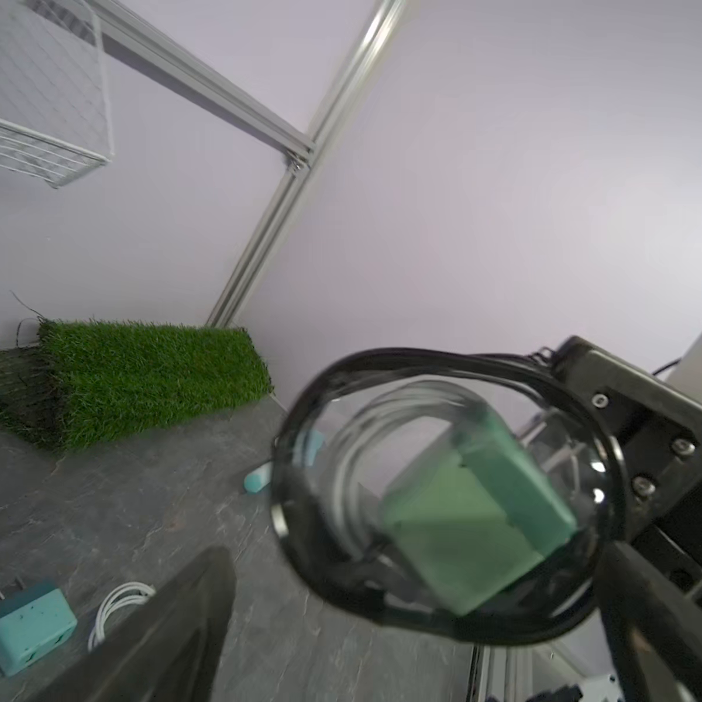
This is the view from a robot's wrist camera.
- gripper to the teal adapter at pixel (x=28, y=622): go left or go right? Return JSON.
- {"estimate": "left"}
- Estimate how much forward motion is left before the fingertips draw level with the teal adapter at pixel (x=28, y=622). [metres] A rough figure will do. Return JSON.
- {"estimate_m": 0.11}
